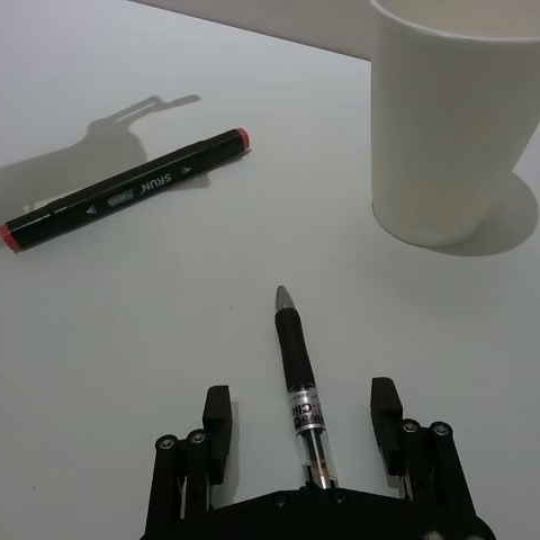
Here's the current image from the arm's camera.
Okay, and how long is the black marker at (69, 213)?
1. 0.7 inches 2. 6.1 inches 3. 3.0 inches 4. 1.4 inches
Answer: 2
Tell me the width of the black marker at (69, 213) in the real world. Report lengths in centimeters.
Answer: 1.9 centimeters
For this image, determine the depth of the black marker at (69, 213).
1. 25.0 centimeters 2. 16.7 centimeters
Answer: 1
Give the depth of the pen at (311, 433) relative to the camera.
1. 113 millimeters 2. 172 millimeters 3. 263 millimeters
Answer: 2
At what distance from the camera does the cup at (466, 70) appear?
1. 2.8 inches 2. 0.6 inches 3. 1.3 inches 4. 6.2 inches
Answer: 4
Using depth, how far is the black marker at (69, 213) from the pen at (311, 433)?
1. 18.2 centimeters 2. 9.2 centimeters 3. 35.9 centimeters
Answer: 1
